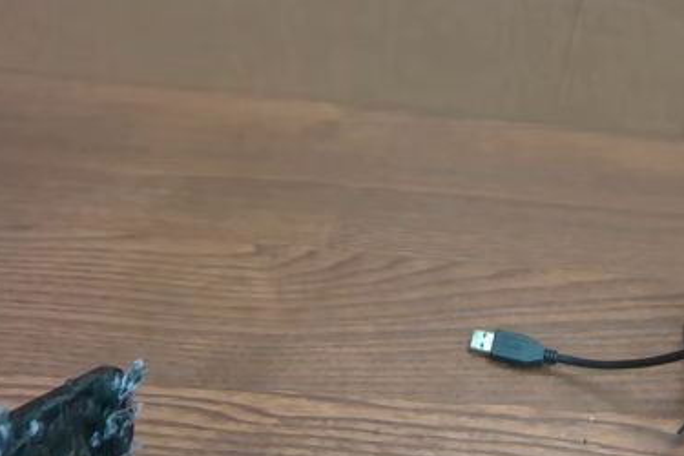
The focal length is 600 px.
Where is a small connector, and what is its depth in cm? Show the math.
Position in the image: (506, 347)
Endpoints: (472, 335), (553, 362)
Size in pixels = √((553 - 472)² + (362 - 335)²) = 85 px
Real size ≈ 4.7 cm
Depth = focal length · real size / size in pixels = 600 · 4.7 / 85 = 33.2 cm
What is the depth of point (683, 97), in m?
0.620
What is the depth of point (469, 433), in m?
0.289
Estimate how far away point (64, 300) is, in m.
0.335
